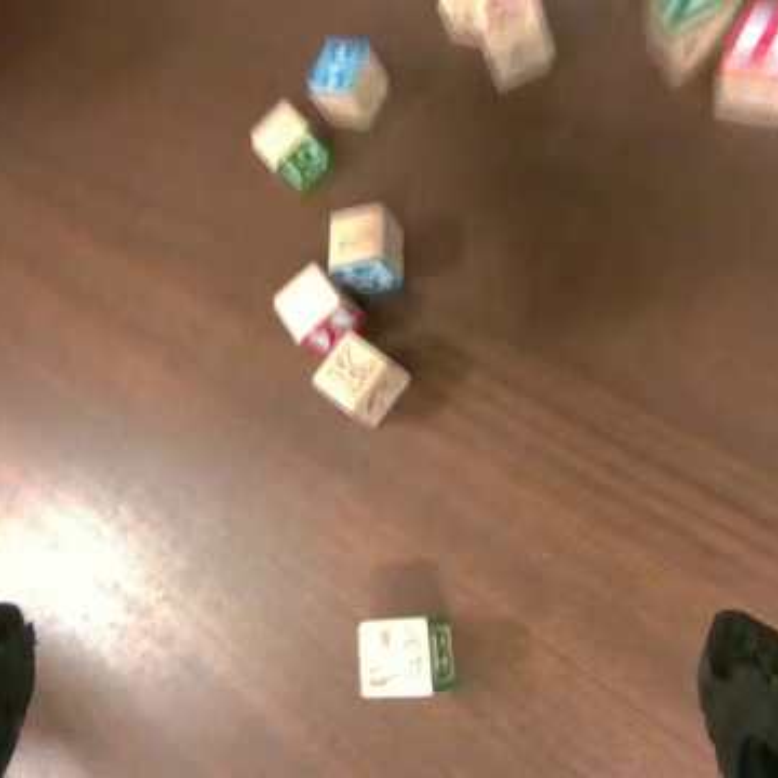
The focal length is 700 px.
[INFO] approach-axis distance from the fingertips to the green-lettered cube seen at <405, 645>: 5.6 inches
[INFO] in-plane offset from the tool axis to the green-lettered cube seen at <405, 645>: right: 0.6 inches, then down: 5.6 inches
